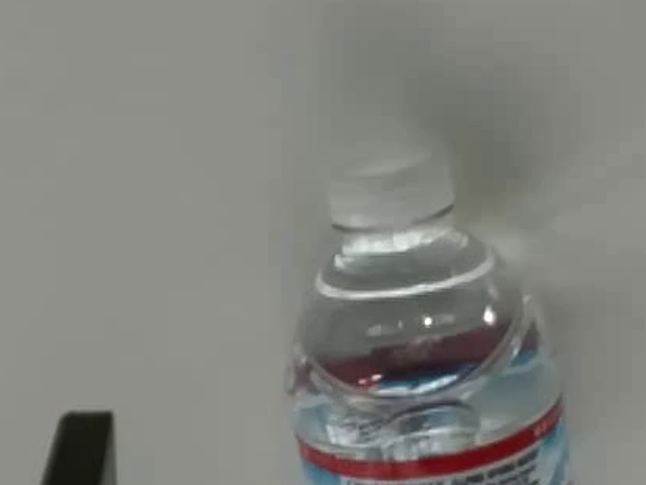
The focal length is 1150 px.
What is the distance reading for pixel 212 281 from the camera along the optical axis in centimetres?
30.6

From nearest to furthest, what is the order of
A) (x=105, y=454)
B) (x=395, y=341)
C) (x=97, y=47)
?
1. (x=105, y=454)
2. (x=395, y=341)
3. (x=97, y=47)

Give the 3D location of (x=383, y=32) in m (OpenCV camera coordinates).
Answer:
(0.014, -0.051, 0.287)

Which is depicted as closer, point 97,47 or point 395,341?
point 395,341

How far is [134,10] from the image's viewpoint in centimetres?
28.6

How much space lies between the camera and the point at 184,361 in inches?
12.29

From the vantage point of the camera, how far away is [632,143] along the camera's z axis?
0.295 metres

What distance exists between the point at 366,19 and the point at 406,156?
0.116ft

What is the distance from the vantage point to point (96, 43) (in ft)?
0.946

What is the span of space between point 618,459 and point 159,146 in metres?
0.150

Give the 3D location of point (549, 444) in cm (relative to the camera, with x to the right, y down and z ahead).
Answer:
(5.1, 4.7, 26.7)

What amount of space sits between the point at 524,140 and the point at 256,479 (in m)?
0.118

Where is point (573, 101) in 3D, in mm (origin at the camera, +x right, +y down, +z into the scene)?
(60, -34, 292)

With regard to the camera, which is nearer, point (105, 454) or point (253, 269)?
point (105, 454)

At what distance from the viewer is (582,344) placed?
1.017ft

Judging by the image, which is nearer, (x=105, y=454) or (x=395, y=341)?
(x=105, y=454)

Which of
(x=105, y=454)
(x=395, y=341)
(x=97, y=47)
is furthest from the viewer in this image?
(x=97, y=47)

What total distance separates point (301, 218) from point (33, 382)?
0.291ft

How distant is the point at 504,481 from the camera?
257 millimetres

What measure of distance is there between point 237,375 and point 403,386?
0.071 metres

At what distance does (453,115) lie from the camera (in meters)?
0.293

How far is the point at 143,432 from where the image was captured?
1.046ft

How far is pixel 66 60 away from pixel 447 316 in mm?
115
